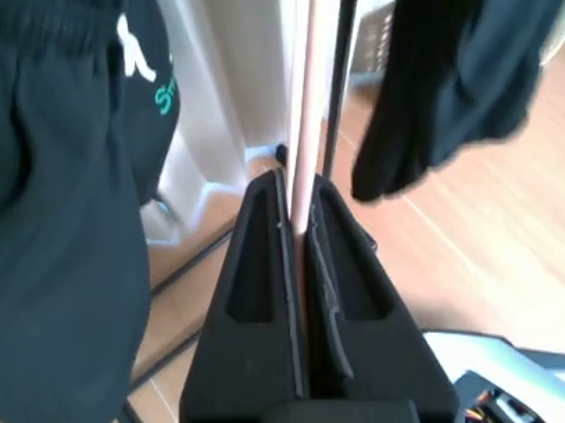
| the surface at (57,214) depth estimate (metres) | 0.33 |
| the surface at (415,258) depth estimate (metres) | 1.23 |
| camera range to the surface at (504,190) (metres) | 1.29 |
| 3D distance between the surface at (504,190) and the surface at (57,214) (metres) | 1.23 |
| farther item, the surface at (189,223) vs the surface at (182,71) | surface at (189,223) |
